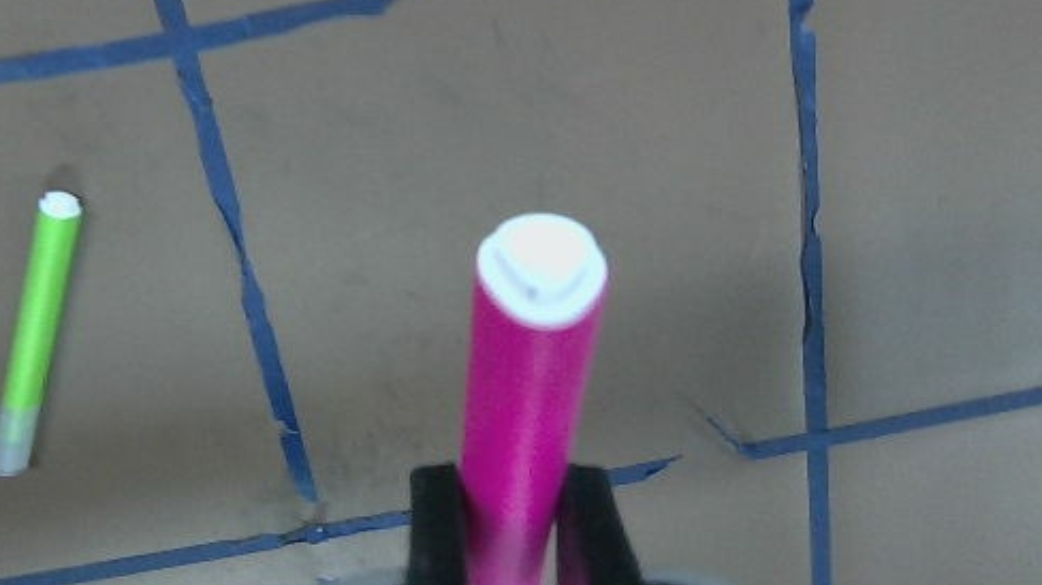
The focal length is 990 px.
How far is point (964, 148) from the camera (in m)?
0.41
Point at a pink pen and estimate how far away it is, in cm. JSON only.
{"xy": [543, 267], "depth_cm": 11.2}
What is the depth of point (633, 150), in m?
0.40
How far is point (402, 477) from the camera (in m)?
0.45
